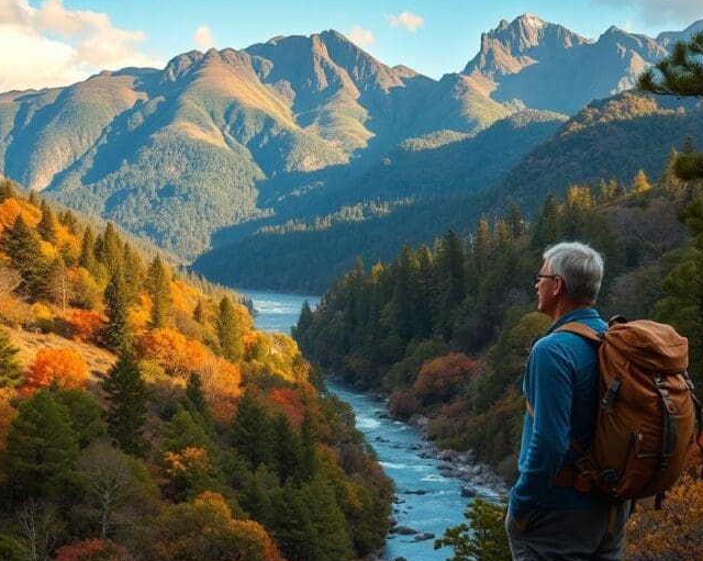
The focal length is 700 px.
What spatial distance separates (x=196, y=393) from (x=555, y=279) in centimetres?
5138

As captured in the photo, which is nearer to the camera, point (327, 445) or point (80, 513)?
point (80, 513)

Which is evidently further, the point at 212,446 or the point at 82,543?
the point at 212,446

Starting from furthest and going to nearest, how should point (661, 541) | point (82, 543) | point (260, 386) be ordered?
point (260, 386), point (82, 543), point (661, 541)

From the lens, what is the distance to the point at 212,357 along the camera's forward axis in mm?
70688

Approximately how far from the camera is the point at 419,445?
74.3 metres

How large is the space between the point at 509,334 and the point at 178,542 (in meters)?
48.7

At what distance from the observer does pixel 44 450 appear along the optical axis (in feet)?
115

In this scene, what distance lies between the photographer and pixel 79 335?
220 feet

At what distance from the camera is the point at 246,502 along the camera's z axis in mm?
44044

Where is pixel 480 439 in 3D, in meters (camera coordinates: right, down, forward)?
(12.60, 15.59, 68.58)

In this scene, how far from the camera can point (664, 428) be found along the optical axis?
4747 mm

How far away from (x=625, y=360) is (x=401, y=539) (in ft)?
158

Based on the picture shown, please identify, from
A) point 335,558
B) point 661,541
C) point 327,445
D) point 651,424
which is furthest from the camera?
point 327,445

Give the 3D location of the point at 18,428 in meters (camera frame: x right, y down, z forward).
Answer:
(-16.99, 7.56, 34.88)

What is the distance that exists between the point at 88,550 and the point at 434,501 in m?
32.4

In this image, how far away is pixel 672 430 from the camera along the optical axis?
4733mm

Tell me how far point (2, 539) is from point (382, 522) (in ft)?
92.6

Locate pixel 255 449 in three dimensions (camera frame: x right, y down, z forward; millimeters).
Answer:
(-7243, 12730, 52120)

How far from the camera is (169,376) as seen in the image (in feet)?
219

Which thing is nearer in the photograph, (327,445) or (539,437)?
(539,437)

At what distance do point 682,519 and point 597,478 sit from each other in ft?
33.7

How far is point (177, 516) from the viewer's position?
113ft
